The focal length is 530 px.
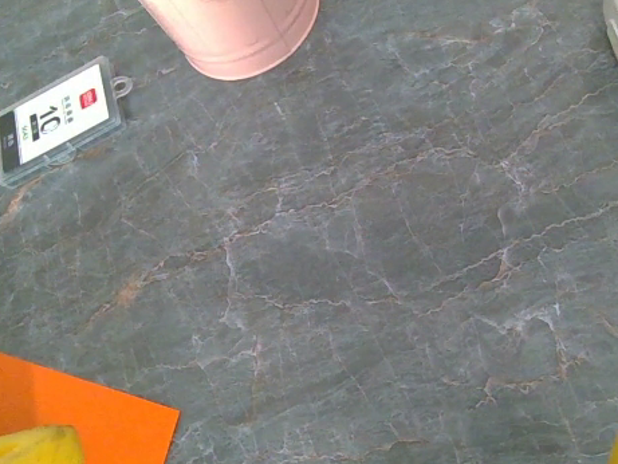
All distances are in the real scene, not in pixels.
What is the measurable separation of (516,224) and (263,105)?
6.07 inches

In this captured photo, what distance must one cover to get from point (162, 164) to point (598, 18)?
9.59 inches

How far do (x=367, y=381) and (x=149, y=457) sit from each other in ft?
0.37

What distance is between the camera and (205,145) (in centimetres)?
30.6

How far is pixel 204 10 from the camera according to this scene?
0.867ft

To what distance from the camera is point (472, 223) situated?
0.24 m

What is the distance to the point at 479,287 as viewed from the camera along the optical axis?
0.748 feet

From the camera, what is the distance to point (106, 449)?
261mm

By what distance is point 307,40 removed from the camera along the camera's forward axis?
0.31 metres

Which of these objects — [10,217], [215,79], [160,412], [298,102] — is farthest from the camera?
[10,217]

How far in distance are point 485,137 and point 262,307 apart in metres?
0.14

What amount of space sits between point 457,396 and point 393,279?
2.34 inches

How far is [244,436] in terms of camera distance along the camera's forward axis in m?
0.24

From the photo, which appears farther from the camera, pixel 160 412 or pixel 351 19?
pixel 351 19

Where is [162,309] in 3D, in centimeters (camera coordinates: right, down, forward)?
(-7.7, 4.1, 28.0)

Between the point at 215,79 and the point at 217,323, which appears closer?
the point at 217,323

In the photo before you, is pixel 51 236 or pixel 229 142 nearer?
pixel 229 142

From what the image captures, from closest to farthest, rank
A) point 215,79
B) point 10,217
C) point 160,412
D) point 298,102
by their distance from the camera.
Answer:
point 160,412 < point 298,102 < point 215,79 < point 10,217

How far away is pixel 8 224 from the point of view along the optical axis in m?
0.34

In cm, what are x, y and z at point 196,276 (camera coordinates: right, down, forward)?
(-5.9, 2.4, 27.9)

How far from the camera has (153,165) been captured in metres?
0.31

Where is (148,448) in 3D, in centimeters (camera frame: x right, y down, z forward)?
(-7.8, 10.5, 25.5)

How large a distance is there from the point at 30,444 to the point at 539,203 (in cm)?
21.5
